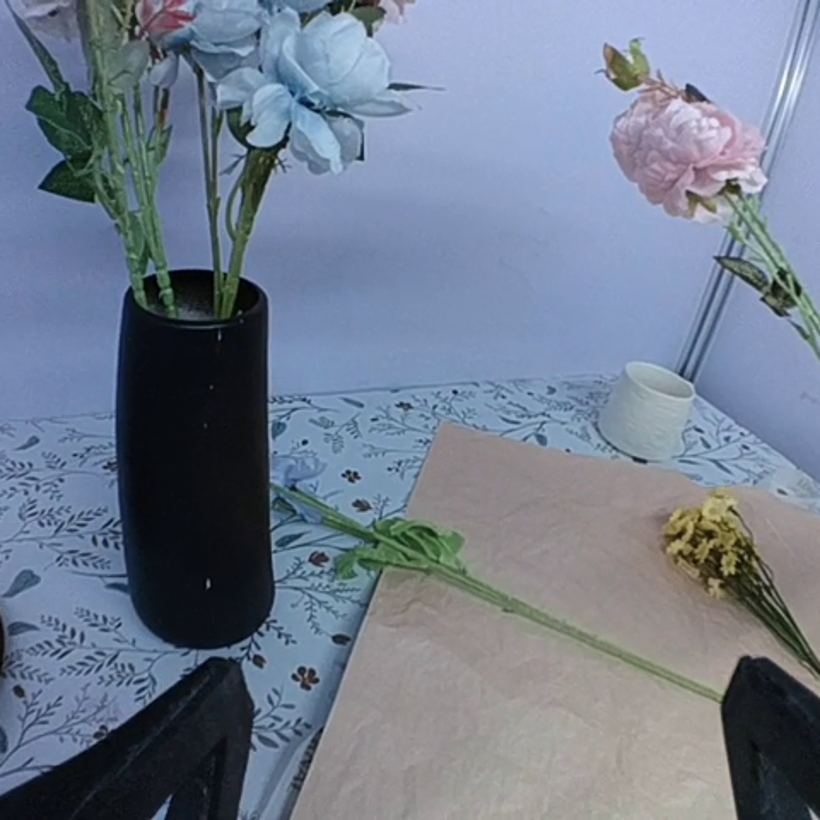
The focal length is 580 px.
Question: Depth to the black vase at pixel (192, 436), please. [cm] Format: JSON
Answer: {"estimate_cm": 24.1}

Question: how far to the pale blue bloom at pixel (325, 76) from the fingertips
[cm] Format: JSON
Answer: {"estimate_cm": 21.2}

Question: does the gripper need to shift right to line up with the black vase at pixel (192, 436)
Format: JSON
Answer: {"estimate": false}

